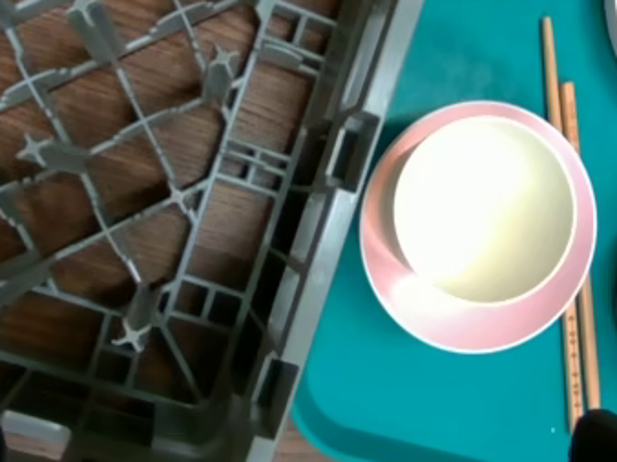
Question: how far is the pink saucer at x=462, y=327 in front of gripper along the direction its pointing
I need it in cm.
Answer: 16.3cm.

Question: Where is the pink saucer at x=462, y=327 left-right relative to the gripper fingers, and how far? I need it in cm.
Answer: Right: 8.4cm.

